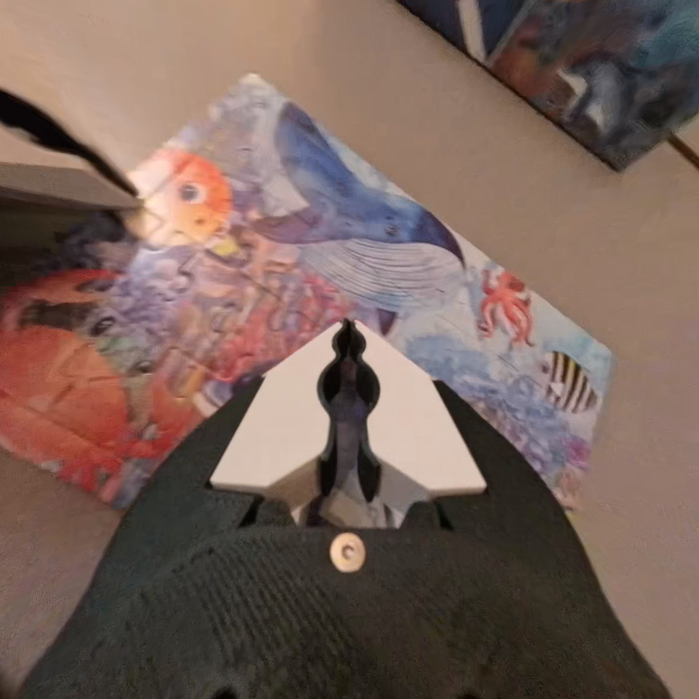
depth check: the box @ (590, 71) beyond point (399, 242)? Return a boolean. true
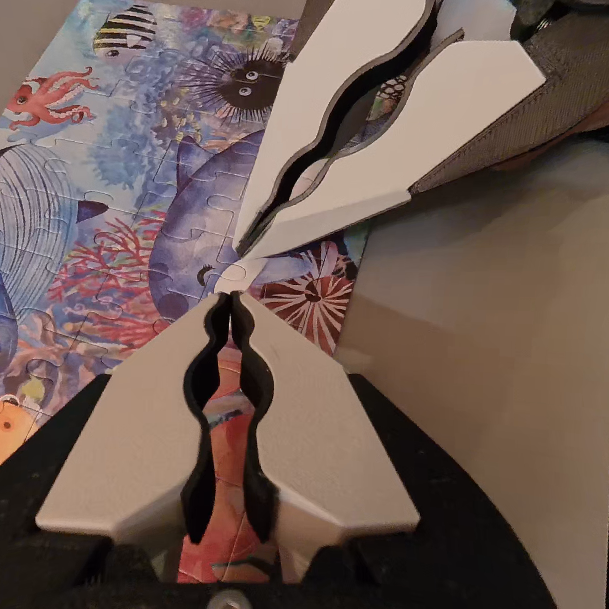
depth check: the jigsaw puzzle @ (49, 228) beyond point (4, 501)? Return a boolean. true
